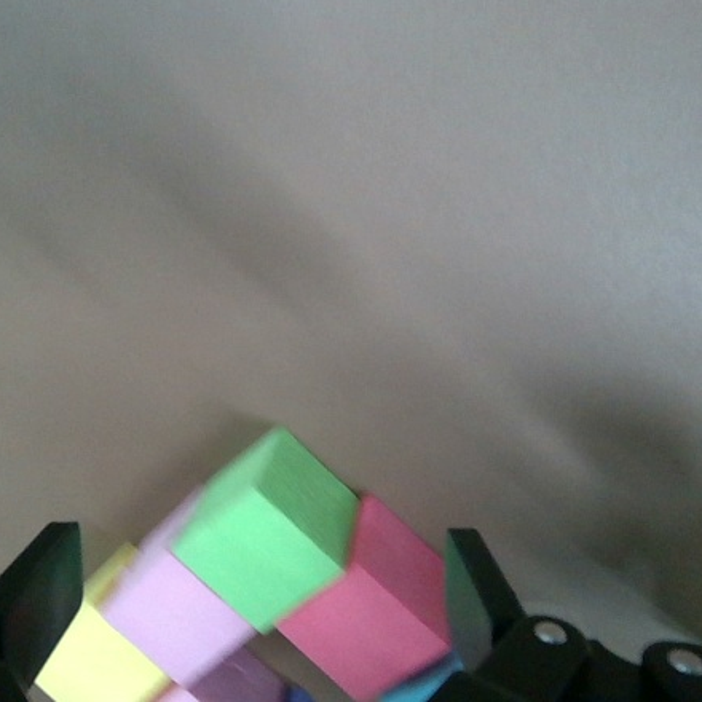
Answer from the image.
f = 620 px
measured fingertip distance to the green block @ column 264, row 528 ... 0.12 metres
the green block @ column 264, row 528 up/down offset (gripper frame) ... down 0.04 metres
